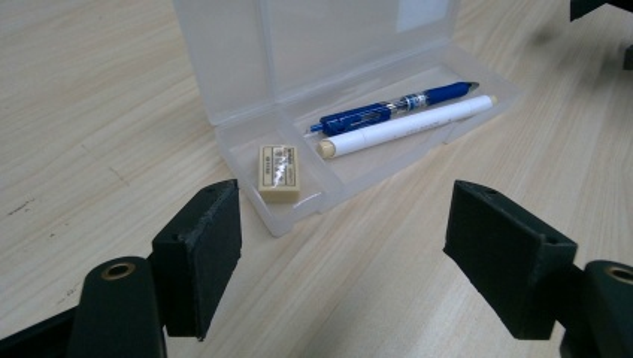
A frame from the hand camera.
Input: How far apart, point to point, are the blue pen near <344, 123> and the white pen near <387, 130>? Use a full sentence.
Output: The blue pen near <344, 123> and the white pen near <387, 130> sit about 2.9 centimeters from each other.
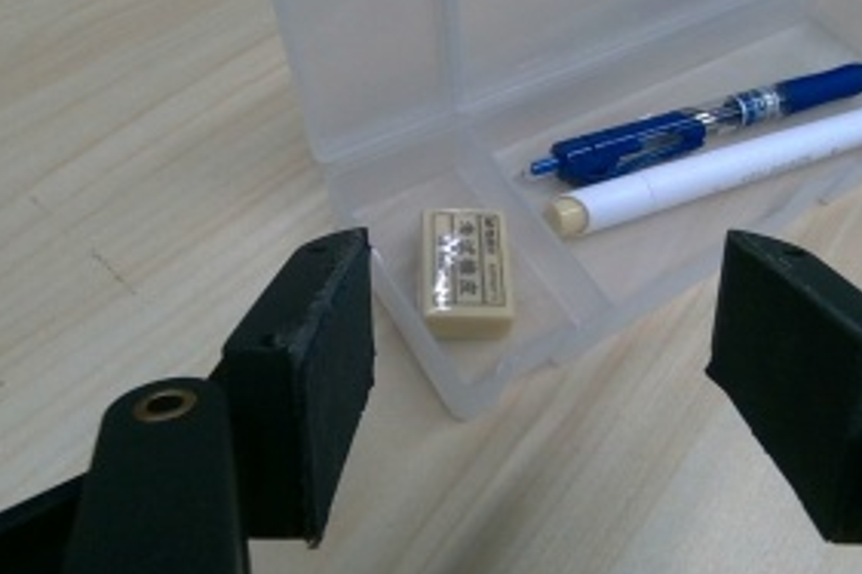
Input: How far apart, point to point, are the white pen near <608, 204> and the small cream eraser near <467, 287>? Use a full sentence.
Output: The white pen near <608, 204> and the small cream eraser near <467, 287> sit about 4.9 centimeters from each other.
